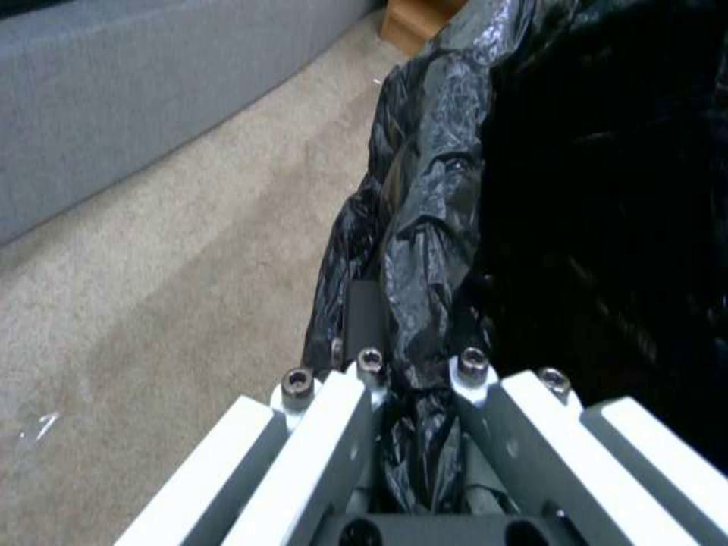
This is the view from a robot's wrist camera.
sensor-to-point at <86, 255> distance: 45.3 cm
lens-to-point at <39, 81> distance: 37.6 cm
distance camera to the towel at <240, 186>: not visible
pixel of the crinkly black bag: <447, 189>
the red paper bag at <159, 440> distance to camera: no red paper bag visible
